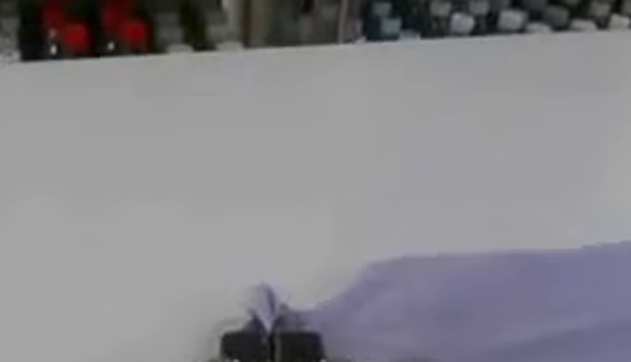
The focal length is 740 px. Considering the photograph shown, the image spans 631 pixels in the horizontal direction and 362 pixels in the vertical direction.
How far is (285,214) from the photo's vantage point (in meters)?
0.298

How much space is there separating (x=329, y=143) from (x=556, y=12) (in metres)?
0.965

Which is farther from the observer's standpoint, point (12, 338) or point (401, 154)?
point (401, 154)

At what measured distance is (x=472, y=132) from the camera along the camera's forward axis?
1.224 ft

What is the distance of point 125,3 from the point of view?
1034mm

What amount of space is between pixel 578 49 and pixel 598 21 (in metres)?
0.804

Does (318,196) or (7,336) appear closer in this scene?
(7,336)

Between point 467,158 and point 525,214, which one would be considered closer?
point 525,214

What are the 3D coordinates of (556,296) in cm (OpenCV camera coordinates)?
(8.5, 4.1, 27.6)

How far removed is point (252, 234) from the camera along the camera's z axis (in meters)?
0.284

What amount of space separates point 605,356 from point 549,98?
19.4cm

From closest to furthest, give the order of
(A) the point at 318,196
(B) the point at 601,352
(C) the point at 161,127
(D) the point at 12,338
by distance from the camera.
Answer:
(D) the point at 12,338
(B) the point at 601,352
(A) the point at 318,196
(C) the point at 161,127

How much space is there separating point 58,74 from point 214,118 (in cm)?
9.5

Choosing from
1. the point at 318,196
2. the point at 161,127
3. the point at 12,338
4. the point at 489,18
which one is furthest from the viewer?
the point at 489,18

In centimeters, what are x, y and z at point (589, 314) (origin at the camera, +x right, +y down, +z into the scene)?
(9.4, 4.6, 26.9)

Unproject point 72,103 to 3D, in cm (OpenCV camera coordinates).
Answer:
(-12.1, -3.9, 35.3)

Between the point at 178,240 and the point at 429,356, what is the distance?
0.329 ft

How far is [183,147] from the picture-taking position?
33.1cm

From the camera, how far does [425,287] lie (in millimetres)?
271

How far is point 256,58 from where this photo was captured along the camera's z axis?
1.374 feet

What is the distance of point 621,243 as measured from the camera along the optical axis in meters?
0.309

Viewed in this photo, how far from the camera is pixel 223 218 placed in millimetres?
290

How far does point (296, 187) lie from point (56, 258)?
10.5cm
